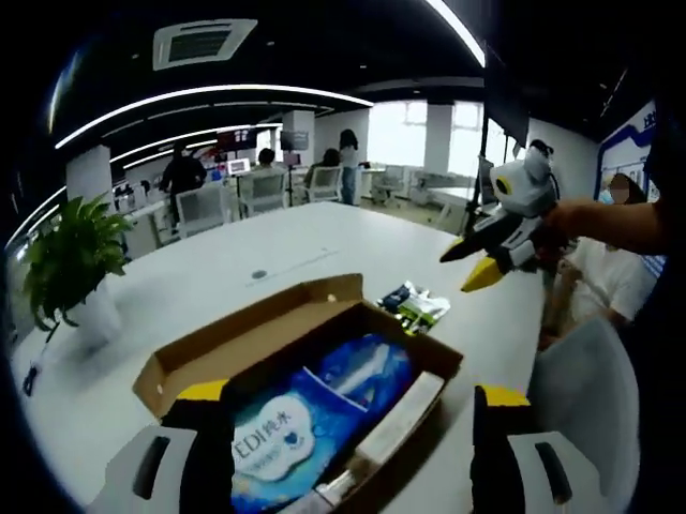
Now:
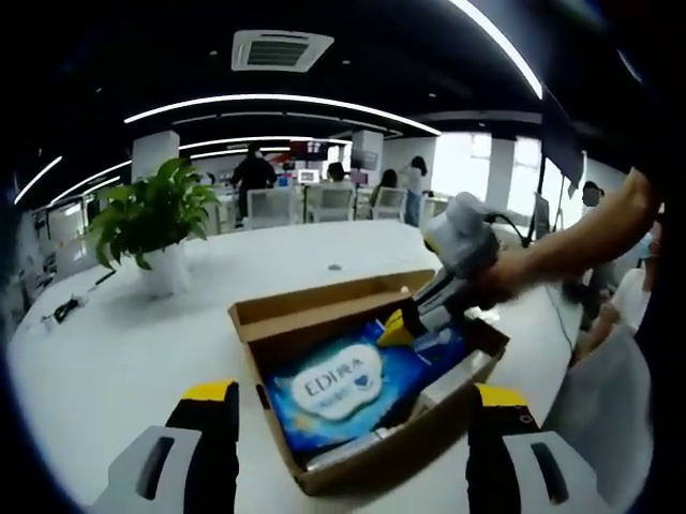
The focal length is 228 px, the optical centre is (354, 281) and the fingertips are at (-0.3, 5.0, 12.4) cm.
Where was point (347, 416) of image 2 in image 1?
[284, 475]
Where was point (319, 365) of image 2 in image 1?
[245, 424]
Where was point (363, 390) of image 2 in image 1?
[294, 448]
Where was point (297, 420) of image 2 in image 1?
[236, 482]
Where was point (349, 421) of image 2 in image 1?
[288, 480]
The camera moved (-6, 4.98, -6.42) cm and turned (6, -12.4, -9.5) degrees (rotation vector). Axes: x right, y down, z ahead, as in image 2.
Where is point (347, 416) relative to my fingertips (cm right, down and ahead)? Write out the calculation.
Same point in image 1: (284, 475)
Lens distortion: too large to triangulate
Depth ≈ 21.2 cm
Right of the camera ≈ -0.8 cm
Down from the camera ≈ 14.3 cm
From the fingertips = (right, down, depth) − fingertips = (-0.8, 14.3, 21.2) − (-0.3, 5.0, 12.4) = (-0.5, 9.3, 8.8) cm
Would the fingertips close on that exact spot? no
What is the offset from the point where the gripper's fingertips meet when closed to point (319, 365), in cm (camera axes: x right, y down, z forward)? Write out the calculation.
Same point in image 1: (245, 424)
Lens distortion: too large to triangulate
Depth ≈ 25.9 cm
Right of the camera ≈ -4.2 cm
Down from the camera ≈ 10.1 cm
From the fingertips = (right, down, depth) − fingertips = (-4.2, 10.1, 25.9) − (-0.3, 5.0, 12.4) = (-3.9, 5.1, 13.5) cm
Would the fingertips close on that exact spot? no
